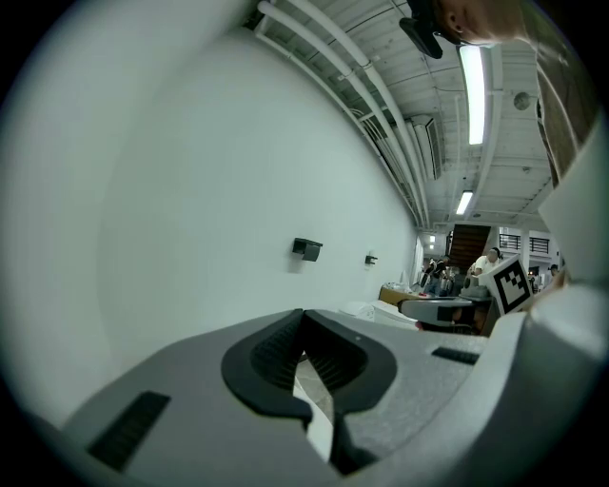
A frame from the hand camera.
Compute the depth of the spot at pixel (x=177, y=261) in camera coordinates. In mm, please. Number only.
529

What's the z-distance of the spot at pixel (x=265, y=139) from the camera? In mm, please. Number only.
751

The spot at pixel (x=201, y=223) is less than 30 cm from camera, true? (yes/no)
no

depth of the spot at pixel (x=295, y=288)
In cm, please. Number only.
99.8

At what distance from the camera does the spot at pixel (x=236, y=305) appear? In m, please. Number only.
0.726

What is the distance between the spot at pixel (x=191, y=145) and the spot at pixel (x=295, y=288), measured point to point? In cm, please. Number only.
105.9

